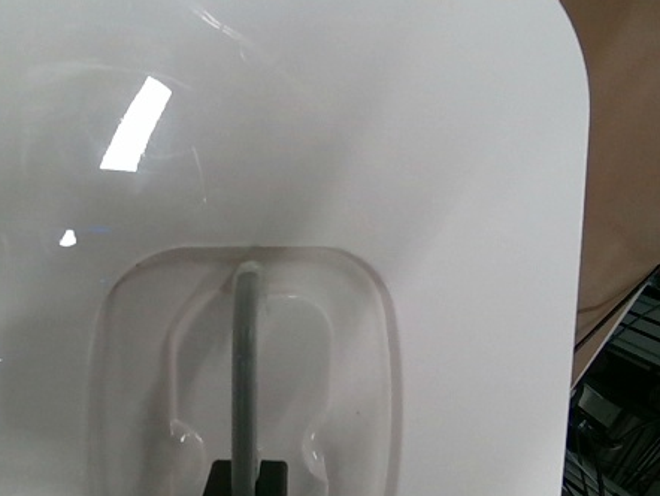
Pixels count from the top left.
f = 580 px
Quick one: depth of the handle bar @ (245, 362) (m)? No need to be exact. 0.17 m
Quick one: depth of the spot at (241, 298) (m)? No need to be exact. 0.18 m
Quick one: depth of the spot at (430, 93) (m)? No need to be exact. 0.21 m
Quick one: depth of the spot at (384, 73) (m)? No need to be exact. 0.20 m
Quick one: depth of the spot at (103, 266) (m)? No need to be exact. 0.19 m
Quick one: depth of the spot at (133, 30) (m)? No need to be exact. 0.17 m
